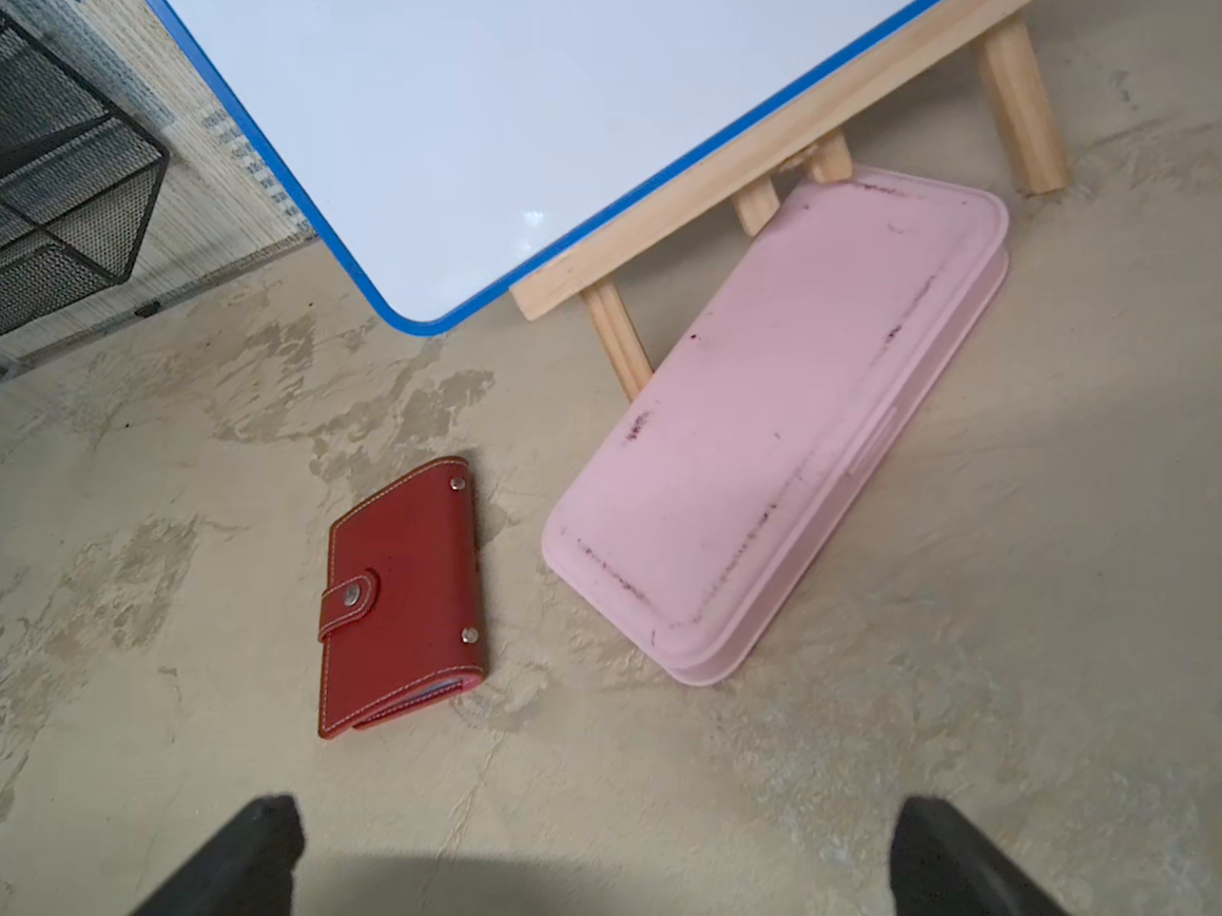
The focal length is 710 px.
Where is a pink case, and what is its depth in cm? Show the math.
Location: (686, 530)
Opposite edges: (618, 627), (932, 182)
Size in the image = √((932 − 618)² + (627 − 182)²) = 545 px
Physical size ≈ 19.8 cm
Depth = focal length × physical size / size in the image = 710 × 19.8 / 545 = 25.8 cm
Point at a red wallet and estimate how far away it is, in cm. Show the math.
Location: (399, 609)
Opposite edges: (388, 485), (402, 712)
Size in the image = √((402 − 388)² + (712 − 485)²) = 227 px
Physical size ≈ 10.5 cm
Depth = focal length × physical size / size in the image = 710 × 10.5 / 227 = 32.8 cm
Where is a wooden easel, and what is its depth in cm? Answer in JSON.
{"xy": [799, 139], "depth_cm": 24.7}
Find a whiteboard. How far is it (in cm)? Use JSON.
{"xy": [483, 12], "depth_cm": 23.8}
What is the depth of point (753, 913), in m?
0.214
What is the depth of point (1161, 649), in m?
0.200
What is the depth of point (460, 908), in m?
0.255
